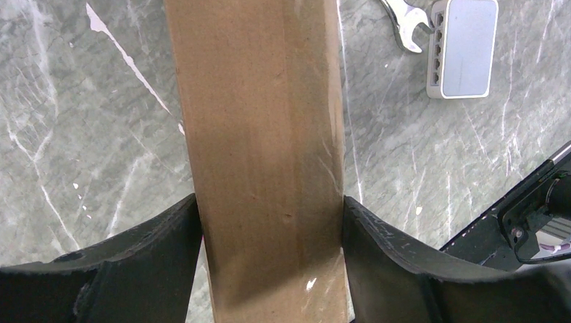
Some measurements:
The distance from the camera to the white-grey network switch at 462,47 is 13.0 inches.
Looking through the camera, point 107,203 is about 10.9 inches away.
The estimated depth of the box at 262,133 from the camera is 4.6 inches.
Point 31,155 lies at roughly 9.9 inches from the camera.
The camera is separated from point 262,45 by 4.3 inches.
